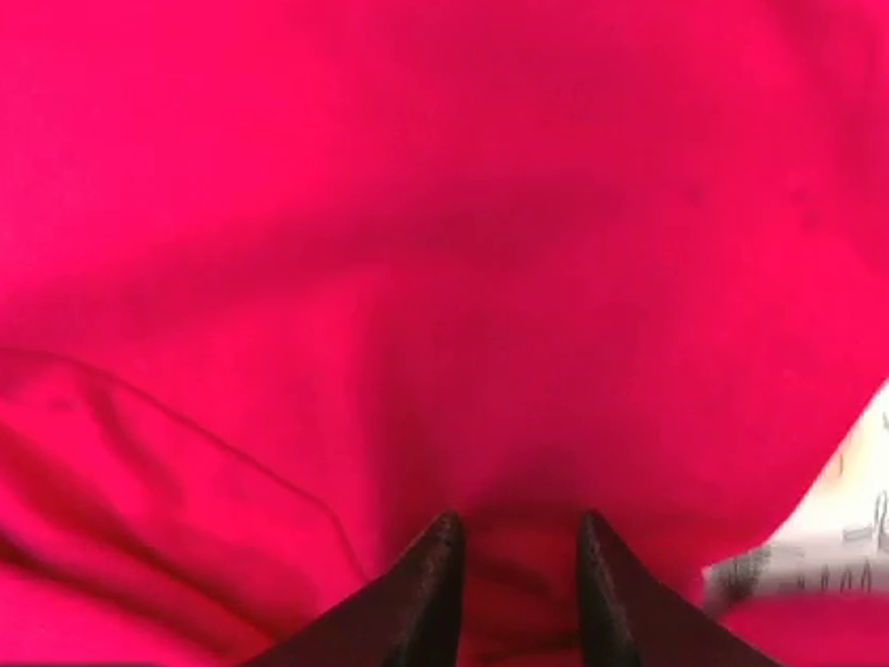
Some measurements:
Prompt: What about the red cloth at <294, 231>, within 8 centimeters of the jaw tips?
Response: yes

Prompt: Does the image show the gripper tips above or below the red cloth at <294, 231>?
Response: below

